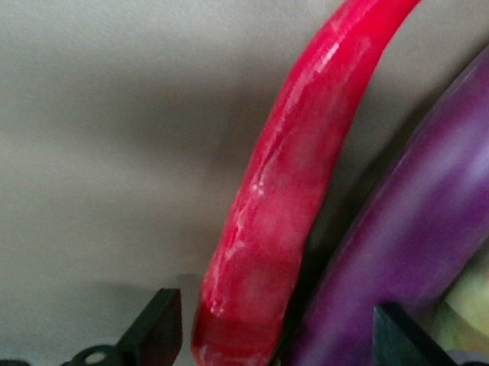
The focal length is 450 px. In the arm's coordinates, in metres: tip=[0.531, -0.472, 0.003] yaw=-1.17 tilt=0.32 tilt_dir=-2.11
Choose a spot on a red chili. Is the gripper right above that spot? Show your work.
Red chili: pixel (252, 272)
Spot straight below the gripper: (280, 308)
Error right in the picture ≈ -0.009 m
Error up in the picture ≈ 0.027 m
Picture right, in the arm's axes = (cos(yaw), sin(yaw)) = (cos(-1.17), sin(-1.17)) = (0.390, -0.921)
Picture up, in the arm's axes = (-sin(yaw), cos(yaw)) = (0.921, 0.390)
Move = error right · picture right + error up · picture up = -0.009 · (0.390, -0.921) + 0.027 · (0.921, 0.390) = (0.021, 0.019) m
Target = tip + move = (0.531, -0.472) + (0.021, 0.019) = (0.552, -0.453) m
Length of the move = √(0.021² + 0.019²) = 0.028 m
Lined up (within 0.02 m)? 0.028 ≥ 0.02, so no
